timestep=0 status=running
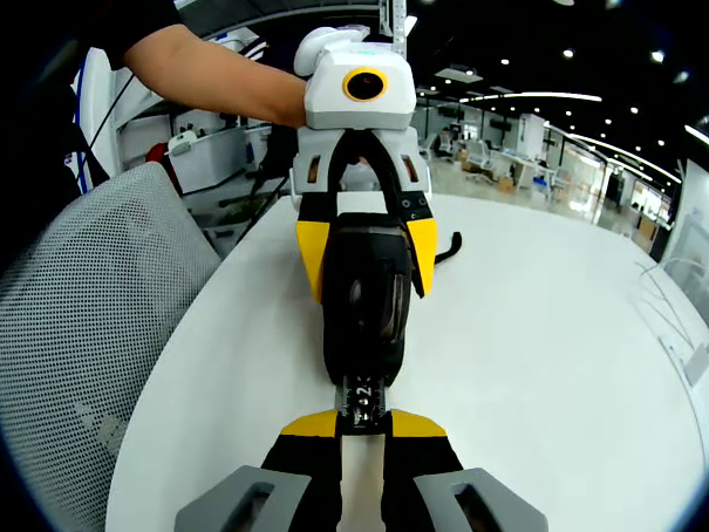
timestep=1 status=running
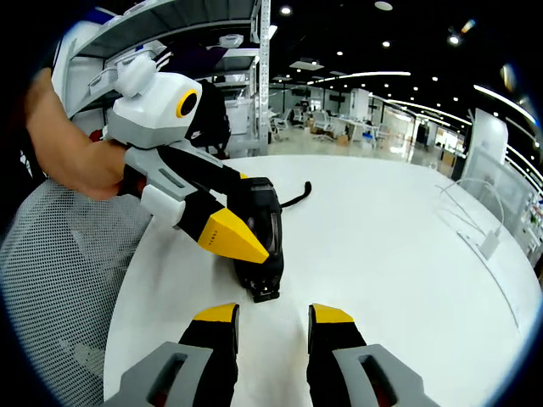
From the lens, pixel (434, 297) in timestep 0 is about 210 mm away.
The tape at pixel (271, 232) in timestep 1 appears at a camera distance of 142 mm.
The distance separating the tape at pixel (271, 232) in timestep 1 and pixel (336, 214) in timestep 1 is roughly 160 mm.
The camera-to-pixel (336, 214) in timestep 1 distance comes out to 267 mm.
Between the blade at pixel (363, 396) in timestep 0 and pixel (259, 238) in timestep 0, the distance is 268 mm.
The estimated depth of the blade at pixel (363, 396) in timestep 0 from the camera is 120 mm.
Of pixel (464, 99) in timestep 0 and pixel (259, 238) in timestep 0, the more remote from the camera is pixel (464, 99) in timestep 0.
